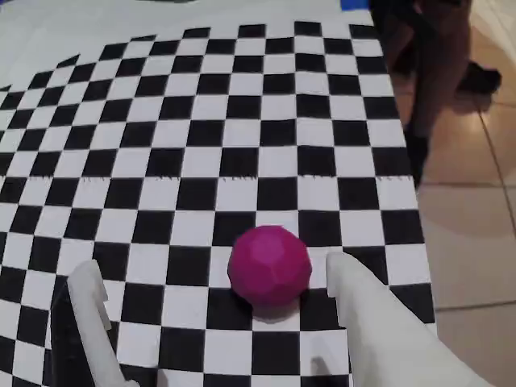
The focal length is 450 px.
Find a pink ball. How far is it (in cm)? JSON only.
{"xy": [269, 269], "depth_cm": 16.2}
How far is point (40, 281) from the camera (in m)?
0.185
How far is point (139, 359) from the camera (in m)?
0.169
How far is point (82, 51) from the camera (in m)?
0.288
